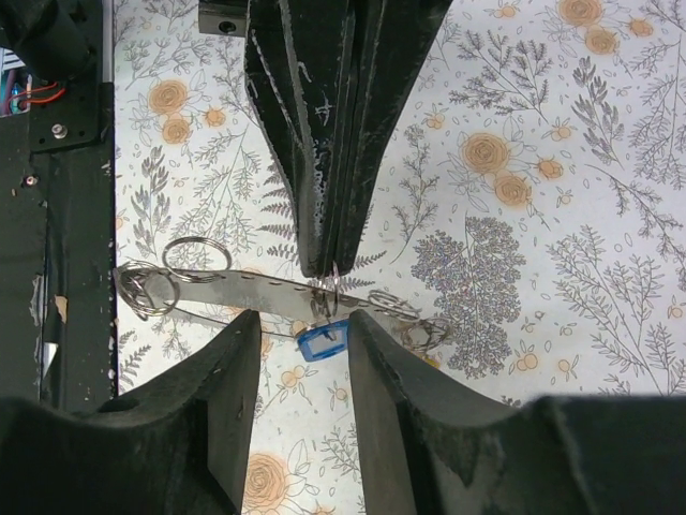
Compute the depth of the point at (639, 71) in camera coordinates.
43.8 centimetres
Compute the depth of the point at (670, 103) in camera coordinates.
42.7 centimetres
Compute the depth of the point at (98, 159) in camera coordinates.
42.3 centimetres
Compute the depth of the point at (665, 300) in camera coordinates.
37.4 centimetres
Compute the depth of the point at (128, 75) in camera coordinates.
45.2 centimetres
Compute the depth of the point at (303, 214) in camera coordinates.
14.0 centimetres
